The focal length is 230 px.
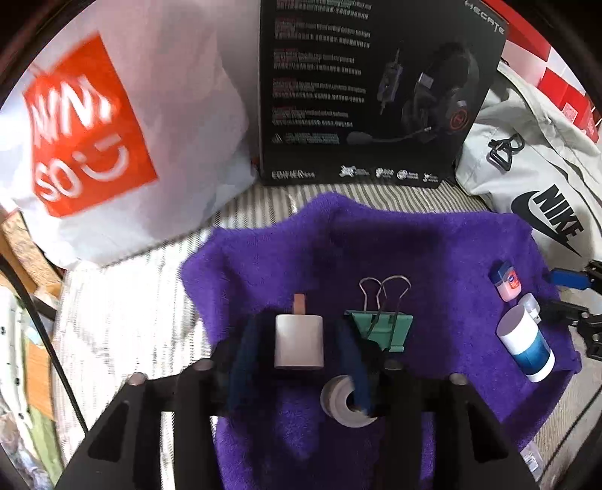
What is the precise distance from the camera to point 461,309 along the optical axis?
0.498 ft

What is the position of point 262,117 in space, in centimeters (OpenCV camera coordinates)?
(-2.6, -10.7, 14.6)

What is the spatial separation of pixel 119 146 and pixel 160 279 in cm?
11.5

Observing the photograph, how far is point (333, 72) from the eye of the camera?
0.12m

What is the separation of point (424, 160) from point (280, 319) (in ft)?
0.69

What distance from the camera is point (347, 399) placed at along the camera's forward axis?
0.10 meters

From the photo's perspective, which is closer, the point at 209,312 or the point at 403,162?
the point at 209,312

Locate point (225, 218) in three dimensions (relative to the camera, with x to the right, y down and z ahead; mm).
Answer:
(-63, -37, 191)

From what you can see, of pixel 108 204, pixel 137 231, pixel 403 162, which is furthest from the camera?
pixel 403 162

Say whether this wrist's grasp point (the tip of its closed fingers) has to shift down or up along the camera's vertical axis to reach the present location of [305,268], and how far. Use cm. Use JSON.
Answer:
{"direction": "up", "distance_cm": 3.0}

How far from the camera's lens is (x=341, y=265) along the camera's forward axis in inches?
5.98

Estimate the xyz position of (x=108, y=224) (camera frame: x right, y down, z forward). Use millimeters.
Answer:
(-119, -23, 108)

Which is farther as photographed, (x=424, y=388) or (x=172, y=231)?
(x=172, y=231)

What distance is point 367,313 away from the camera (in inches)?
5.06

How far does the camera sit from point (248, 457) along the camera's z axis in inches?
3.13

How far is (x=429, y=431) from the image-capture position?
0.11m

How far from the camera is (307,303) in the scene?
0.14 meters

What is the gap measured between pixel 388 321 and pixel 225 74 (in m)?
0.18

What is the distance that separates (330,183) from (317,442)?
0.21 m

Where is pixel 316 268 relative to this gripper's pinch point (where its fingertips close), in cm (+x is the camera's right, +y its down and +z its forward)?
(1.2, -3.0, 1.3)

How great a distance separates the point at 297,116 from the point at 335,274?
0.12m

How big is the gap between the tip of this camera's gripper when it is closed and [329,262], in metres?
0.04

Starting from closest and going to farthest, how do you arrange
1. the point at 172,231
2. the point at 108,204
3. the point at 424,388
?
the point at 424,388
the point at 108,204
the point at 172,231

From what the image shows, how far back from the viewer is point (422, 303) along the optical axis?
15.4cm

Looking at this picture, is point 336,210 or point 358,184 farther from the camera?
point 358,184

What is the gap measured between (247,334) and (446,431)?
9.0 centimetres

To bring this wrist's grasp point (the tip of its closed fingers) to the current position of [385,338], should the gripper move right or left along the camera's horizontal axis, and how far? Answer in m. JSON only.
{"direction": "right", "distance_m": 0.054}
